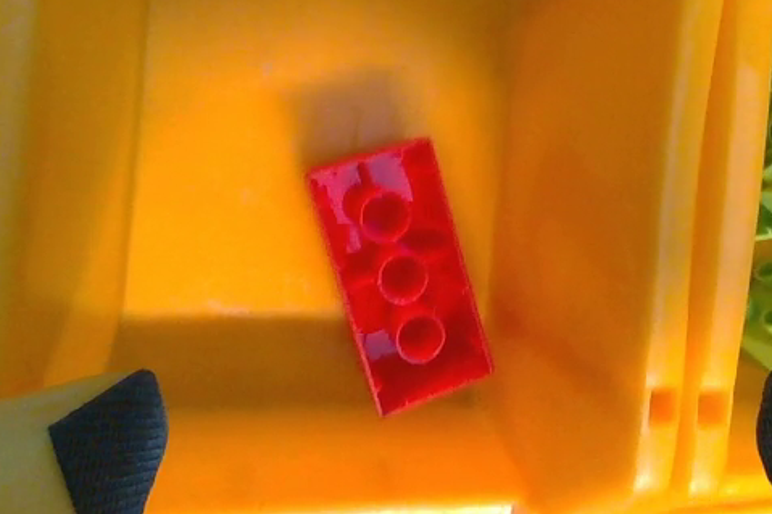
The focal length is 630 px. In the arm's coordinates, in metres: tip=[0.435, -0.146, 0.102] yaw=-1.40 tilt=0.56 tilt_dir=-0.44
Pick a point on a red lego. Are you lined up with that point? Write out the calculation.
Red lego: pixel (400, 276)
Where the gripper would land: (370, 305)
Gap right in the picture ≈ 0.006 m
Gap up in the picture ≈ 0.008 m
Picture right, in the arm's axes = (cos(yaw), sin(yaw)) = (cos(-1.40), sin(-1.40)) = (0.170, -0.985)
Picture up, in the arm's axes = (-sin(yaw), cos(yaw)) = (0.985, 0.170)
Move = gap right × picture right + gap up × picture up = 0.006 × (0.170, -0.985) + 0.008 × (0.985, 0.170) = (0.009, -0.005) m
Target = tip + move = (0.435, -0.146) + (0.009, -0.005) = (0.444, -0.151) m
Length of the move = √(0.009² + (-0.005)²) = 0.010 m
Lined up (within 0.02 m)? 0.010 < 0.02, so yes
